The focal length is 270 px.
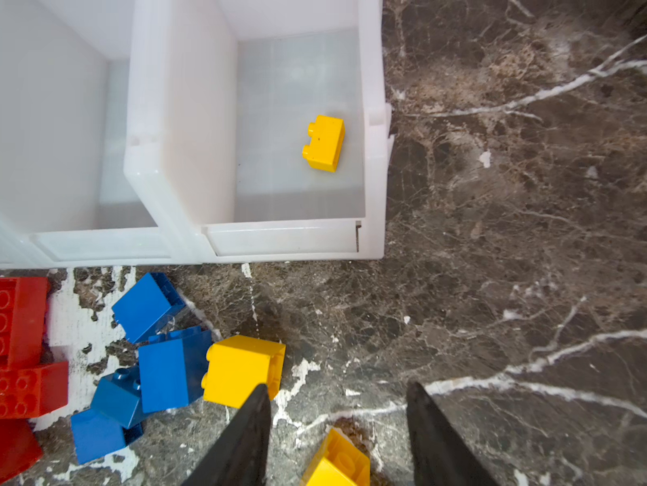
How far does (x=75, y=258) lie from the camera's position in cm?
19.8

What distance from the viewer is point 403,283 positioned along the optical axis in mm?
188

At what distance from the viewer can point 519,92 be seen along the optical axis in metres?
0.187

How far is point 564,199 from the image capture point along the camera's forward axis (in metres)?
0.175

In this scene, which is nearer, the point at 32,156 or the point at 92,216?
the point at 32,156

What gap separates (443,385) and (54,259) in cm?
27.9

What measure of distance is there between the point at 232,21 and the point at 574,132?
25.6 centimetres

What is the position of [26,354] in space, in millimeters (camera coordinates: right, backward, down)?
(-225, -219, 79)

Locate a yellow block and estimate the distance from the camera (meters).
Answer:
(339, 463), 0.160 meters

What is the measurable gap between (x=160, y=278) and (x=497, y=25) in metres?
0.308

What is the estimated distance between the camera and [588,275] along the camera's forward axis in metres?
0.168

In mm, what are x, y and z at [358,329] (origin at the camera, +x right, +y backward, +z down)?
(25, -190, 57)

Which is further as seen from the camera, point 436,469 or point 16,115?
point 16,115

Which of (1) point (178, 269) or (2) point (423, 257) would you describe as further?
(1) point (178, 269)

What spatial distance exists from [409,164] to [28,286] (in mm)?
304

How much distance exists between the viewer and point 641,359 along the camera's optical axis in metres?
0.158

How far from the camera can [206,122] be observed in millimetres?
177

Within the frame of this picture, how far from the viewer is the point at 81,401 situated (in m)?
0.224
